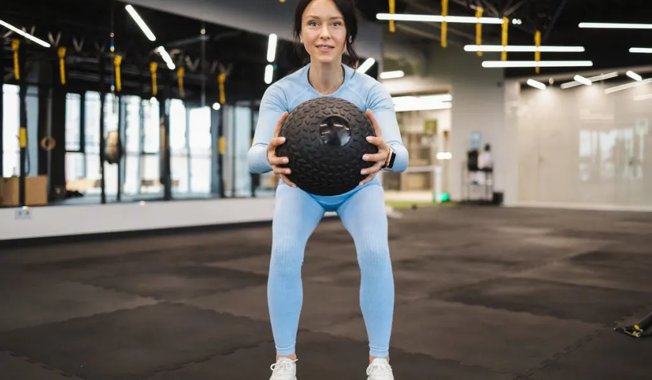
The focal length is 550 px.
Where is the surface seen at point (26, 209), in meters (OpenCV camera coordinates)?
(-3.17, 0.21, 5.87)

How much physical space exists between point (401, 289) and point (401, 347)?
4.13 ft

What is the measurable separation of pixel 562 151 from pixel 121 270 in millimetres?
10518

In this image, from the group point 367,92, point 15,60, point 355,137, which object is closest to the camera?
point 355,137

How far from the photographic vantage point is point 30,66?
6371 mm

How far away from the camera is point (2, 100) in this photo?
19.5ft

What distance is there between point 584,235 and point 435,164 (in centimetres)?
871

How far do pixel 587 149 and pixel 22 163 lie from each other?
35.1ft

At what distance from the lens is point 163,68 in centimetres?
783

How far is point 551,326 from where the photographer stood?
8.75 feet

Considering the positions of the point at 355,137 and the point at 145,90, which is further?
the point at 145,90

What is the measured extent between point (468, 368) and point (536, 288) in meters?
1.75

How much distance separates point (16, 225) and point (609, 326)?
5561mm

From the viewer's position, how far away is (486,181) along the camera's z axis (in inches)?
497

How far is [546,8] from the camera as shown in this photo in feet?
29.8

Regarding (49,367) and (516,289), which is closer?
(49,367)

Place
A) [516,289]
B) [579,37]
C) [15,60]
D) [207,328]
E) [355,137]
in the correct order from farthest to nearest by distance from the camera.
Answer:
[579,37] → [15,60] → [516,289] → [207,328] → [355,137]

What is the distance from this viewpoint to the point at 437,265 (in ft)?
14.9

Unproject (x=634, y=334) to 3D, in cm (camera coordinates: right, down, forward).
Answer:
(138, 65, 247)

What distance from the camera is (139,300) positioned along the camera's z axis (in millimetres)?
3244

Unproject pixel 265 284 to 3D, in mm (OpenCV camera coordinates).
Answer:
(-410, 641, 3771)

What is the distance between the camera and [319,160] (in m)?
1.52

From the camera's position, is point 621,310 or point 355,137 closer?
point 355,137
